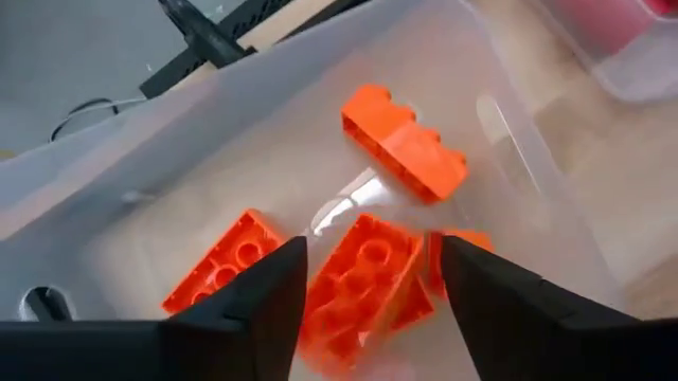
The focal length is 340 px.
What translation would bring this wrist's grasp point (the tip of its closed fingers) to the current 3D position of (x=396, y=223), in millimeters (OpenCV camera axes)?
(20, -3, 80)

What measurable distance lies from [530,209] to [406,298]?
0.313ft

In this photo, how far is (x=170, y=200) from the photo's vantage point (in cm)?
19.3

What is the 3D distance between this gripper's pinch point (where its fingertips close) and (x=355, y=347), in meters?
0.04

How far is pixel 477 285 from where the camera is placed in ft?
0.27

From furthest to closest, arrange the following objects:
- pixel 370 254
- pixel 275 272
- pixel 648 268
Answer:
pixel 648 268, pixel 370 254, pixel 275 272

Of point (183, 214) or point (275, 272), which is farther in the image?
point (183, 214)

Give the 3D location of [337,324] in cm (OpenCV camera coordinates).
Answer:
(-0.2, 5.0, 13.2)

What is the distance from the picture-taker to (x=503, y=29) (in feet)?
0.66

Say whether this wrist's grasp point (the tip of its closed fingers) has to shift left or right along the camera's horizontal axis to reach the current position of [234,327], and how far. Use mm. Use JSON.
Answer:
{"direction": "left", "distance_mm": 27}

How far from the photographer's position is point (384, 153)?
16.6cm

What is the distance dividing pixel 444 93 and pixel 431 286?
112 millimetres

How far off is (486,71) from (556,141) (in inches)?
2.21

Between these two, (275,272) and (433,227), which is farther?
(433,227)

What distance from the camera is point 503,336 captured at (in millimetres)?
73

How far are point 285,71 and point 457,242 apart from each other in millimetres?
137

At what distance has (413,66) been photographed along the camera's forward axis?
20.1 cm

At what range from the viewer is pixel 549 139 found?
0.635 feet

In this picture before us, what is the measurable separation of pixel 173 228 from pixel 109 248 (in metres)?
0.04

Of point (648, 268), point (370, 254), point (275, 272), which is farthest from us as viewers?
point (648, 268)

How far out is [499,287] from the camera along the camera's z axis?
0.241 feet

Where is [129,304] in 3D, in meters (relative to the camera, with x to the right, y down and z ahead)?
(-0.119, 0.062, 0.191)

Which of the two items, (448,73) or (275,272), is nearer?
(275,272)

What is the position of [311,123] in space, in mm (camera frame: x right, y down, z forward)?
(-17, -40, 195)

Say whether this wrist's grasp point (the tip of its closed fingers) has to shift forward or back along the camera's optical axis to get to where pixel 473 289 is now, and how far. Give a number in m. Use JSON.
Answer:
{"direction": "back", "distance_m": 0.024}

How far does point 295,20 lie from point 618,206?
0.21m

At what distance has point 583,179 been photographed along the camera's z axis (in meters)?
0.19
